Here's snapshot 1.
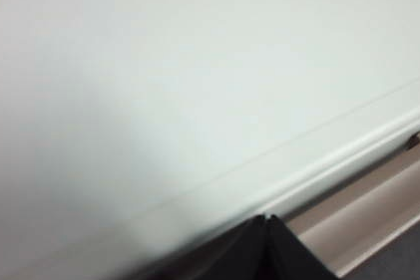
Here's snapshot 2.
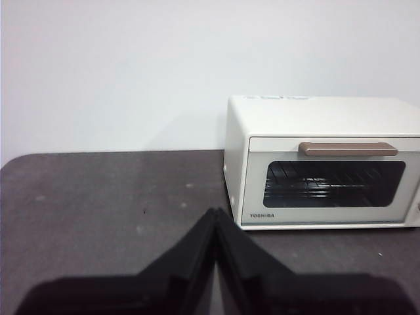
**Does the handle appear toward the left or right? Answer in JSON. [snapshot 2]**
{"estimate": "right"}

